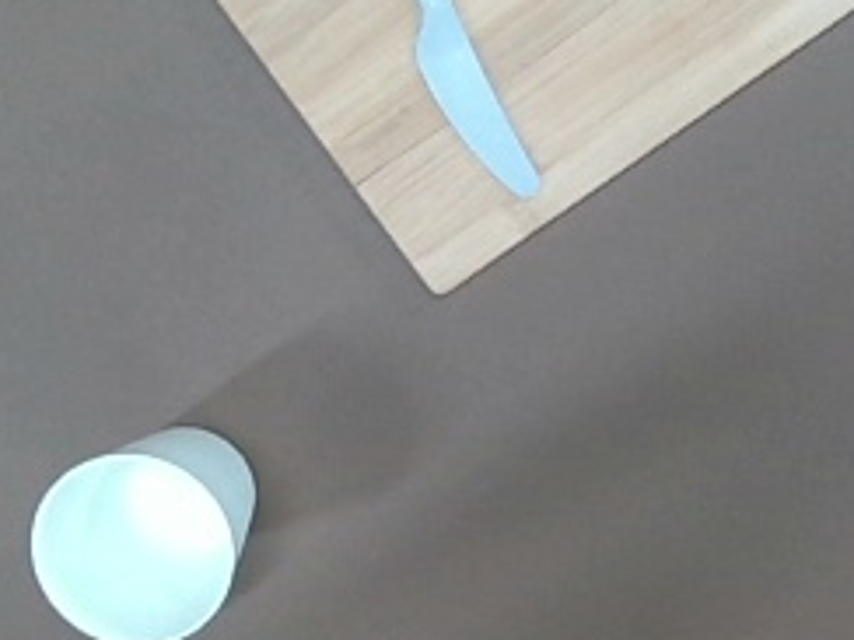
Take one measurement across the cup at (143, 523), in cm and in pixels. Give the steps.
True span ~ 7.5 cm
Opposite edges: (114, 453), (189, 635)
Span in the image = sqrt((189 - 114)**2 + (635 - 453)**2) = 197 px
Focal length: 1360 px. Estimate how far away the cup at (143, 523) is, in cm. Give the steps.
Distance from the camera = focal length * true span / span in the image = 1360 * 7.5 / 197 = 51.8 cm
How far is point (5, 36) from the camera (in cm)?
53.6
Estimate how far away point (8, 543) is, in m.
0.59
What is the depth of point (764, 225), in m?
0.56
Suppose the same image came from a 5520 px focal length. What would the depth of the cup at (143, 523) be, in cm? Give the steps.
Distance from the camera = focal length * true span / span in the image = 5520 * 7.5 / 197 = 210.2 cm
